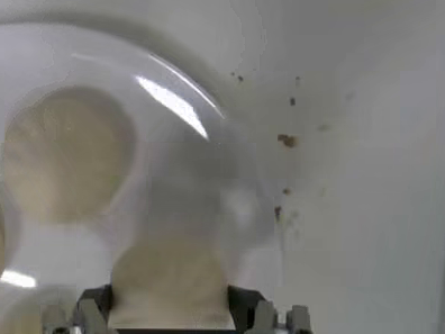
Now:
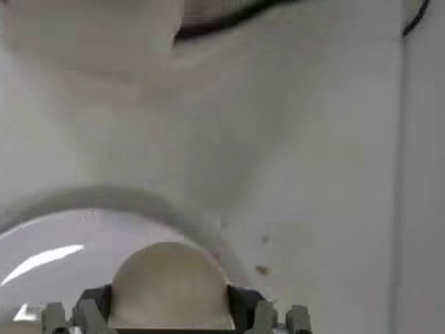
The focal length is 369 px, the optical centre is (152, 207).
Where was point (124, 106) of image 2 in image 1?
out of view
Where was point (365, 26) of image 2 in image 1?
out of view
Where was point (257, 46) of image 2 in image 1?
out of view
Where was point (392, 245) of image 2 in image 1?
[418, 139]
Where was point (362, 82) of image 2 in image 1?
out of view
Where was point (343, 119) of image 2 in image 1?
out of view
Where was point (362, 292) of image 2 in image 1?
[375, 192]
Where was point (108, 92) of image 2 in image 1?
out of view
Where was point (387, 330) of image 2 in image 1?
[398, 239]
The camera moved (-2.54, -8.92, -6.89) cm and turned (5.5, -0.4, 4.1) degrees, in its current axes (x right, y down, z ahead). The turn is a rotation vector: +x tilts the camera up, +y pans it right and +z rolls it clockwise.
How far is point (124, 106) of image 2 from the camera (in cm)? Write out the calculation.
Same point in image 1: out of view, so can't triangulate
Depth ~ 37.2 cm
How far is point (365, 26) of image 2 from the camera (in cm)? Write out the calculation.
Same point in image 1: out of view, so can't triangulate
Depth ~ 41.3 cm
